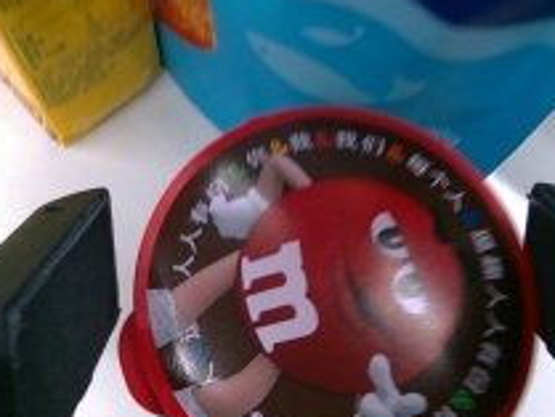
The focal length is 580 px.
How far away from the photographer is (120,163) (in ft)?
0.58

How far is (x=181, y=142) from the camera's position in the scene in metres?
0.18

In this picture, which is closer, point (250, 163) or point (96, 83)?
point (250, 163)

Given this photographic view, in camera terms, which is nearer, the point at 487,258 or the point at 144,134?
the point at 487,258

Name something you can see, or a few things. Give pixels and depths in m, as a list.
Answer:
- red candy tub [333, 293]: 0.085 m

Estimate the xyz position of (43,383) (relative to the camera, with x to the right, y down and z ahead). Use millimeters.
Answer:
(-29, 21, 71)

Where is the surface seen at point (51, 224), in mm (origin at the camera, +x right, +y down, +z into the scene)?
(-33, 2, 84)

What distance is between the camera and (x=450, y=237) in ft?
0.28

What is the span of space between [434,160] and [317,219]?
0.067ft

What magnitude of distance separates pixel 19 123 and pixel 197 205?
119 mm

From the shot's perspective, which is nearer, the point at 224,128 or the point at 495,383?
the point at 495,383

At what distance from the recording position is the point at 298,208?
0.09 metres

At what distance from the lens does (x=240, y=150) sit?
3.52 inches

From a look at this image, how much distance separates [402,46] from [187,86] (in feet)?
0.28

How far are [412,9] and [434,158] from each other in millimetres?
32

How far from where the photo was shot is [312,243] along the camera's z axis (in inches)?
3.39

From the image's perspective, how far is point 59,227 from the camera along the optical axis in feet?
0.27

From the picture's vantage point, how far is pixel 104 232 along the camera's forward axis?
0.301ft
